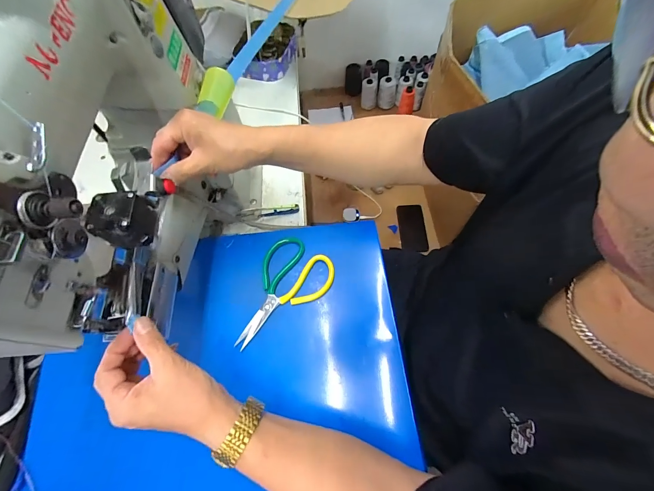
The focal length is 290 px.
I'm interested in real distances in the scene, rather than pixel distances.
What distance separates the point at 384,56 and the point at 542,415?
131.7cm

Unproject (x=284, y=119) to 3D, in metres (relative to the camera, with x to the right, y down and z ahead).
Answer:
(-0.102, -0.303, 0.699)

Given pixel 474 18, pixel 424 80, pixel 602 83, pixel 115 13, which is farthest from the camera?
pixel 424 80

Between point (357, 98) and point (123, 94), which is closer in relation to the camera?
point (123, 94)

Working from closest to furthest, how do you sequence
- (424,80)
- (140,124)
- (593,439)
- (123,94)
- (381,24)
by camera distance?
(593,439) → (123,94) → (140,124) → (381,24) → (424,80)

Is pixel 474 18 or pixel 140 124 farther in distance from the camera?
pixel 474 18

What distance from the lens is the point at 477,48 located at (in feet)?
2.50

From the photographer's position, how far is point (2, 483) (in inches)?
15.47

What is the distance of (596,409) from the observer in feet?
0.56

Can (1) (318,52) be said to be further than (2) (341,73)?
No

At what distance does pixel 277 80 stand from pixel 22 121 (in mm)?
659

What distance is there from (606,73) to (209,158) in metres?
0.36

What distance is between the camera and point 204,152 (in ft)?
1.07

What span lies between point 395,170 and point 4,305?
392 mm

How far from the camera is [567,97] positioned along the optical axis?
0.759ft

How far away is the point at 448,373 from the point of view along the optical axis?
13.85 inches

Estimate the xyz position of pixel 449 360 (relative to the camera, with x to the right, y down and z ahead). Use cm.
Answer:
(14.8, 13.9, 35.3)

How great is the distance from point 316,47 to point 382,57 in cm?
33.9

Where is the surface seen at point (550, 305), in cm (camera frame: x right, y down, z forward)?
(16.5, 4.4, 21.4)

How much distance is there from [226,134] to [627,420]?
395 mm

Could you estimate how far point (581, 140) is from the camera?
218 millimetres

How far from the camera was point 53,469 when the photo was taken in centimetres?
41.8

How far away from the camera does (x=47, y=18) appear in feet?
0.70
